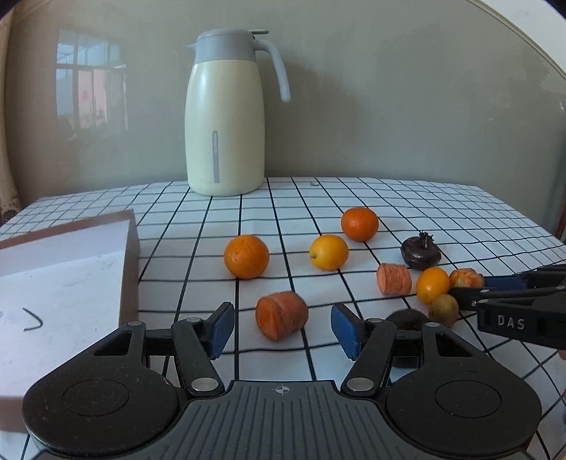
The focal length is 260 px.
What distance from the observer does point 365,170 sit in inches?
21.70

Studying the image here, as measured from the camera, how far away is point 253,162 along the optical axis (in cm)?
41.0

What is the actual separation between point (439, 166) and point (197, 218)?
0.577m

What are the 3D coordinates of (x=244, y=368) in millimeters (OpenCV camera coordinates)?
(-25, 79, 155)

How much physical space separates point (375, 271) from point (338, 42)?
46.3 cm

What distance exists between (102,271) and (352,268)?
0.255m

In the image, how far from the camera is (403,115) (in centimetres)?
49.6

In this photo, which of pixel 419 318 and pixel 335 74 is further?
pixel 335 74

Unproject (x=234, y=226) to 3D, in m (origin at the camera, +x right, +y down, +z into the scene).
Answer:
(-0.062, -0.023, 0.327)

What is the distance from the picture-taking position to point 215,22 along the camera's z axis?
1.193 feet

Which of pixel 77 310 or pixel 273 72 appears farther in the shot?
pixel 273 72

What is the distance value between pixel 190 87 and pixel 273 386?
42.2 cm

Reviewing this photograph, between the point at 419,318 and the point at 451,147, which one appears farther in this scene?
the point at 451,147

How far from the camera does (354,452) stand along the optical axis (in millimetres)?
39

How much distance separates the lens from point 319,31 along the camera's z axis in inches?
15.57

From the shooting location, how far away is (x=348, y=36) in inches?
15.88

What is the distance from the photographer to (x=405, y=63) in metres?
0.436
